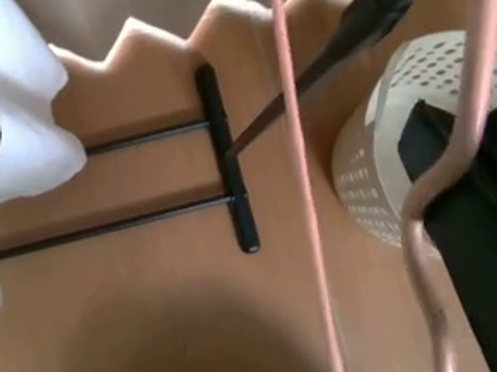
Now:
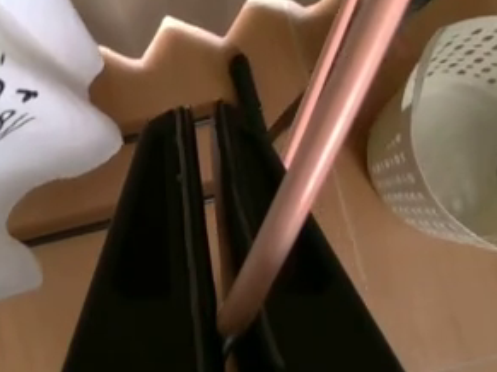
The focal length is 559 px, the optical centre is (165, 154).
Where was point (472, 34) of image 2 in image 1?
[434, 48]
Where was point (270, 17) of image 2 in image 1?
[234, 19]
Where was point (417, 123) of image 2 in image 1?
[380, 136]
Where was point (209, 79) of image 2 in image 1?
[174, 85]
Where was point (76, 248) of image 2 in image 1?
[37, 259]
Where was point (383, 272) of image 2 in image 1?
[346, 282]
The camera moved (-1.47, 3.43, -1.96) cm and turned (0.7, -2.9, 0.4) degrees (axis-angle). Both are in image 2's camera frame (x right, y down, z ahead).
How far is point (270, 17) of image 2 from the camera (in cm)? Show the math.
Same point in image 1: (234, 19)
Lens distortion: small
Corrected for the turn = (234, 19) rotated by (-0.7, 2.9, -0.4) degrees = (262, 25)
Shift in x = 262 - 270 = -8 px, too small to triangulate
Depth by eye: about 124.4 cm
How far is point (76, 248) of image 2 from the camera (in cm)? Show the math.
Same point in image 1: (37, 259)
Lens distortion: small
Corrected for the turn = (37, 259) rotated by (-0.7, 2.9, -0.4) degrees = (67, 266)
Shift in y = 266 - 248 = 18 px
Pixels from centre = 266 - 154 = 112 px
Depth = (focal length * move down - pixels from centre * move ahead) / shift = (559 * 3.43 - 112 * (-1.96)) / 18 = (1917.37 - (-219.52)) / 18 = 2136.89 / 18 = 118.7 cm
